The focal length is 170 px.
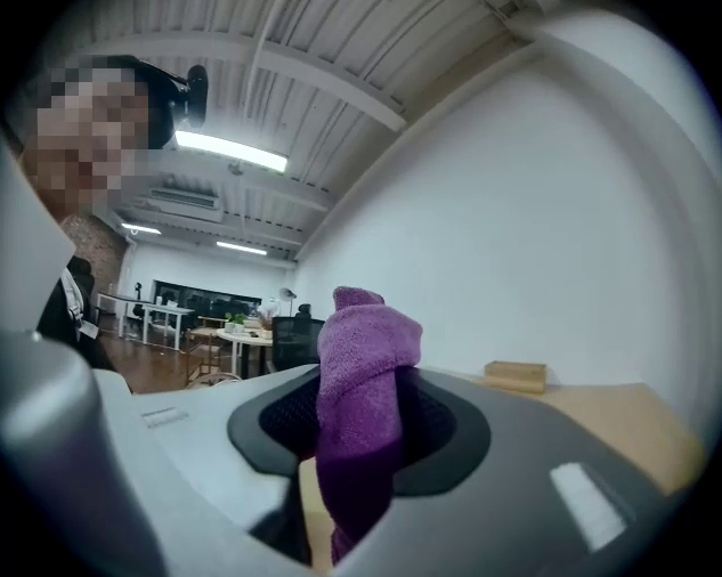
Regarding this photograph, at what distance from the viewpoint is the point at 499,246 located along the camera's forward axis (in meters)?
0.681

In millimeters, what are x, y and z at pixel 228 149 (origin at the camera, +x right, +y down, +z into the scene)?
(-1198, -1240, 1050)

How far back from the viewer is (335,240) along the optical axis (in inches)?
94.03

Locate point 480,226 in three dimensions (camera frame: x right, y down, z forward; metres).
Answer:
(0.624, -0.318, 0.761)

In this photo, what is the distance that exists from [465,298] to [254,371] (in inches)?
113.29

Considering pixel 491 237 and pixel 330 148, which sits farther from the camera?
pixel 330 148

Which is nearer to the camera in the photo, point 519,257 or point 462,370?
point 519,257

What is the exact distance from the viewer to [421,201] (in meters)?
1.122

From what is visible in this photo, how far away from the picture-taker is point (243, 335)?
134.9cm

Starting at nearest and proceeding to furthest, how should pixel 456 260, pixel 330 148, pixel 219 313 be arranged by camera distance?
pixel 456 260 < pixel 330 148 < pixel 219 313

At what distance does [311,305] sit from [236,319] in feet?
5.207

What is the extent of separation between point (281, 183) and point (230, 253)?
9.580 ft

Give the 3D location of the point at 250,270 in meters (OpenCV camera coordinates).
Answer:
(-2.990, -0.459, 4.185)

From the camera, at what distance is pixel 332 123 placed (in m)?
1.351

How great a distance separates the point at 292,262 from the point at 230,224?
1804 mm

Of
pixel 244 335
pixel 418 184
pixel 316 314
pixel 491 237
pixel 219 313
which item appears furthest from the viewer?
pixel 219 313

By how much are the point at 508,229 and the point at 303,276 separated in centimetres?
369.9

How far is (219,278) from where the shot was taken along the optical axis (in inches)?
148.60

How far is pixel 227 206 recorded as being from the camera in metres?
2.722

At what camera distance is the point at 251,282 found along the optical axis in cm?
418.9

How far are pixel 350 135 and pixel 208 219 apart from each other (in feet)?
10.764

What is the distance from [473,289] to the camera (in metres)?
0.783

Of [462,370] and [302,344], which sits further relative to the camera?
[302,344]
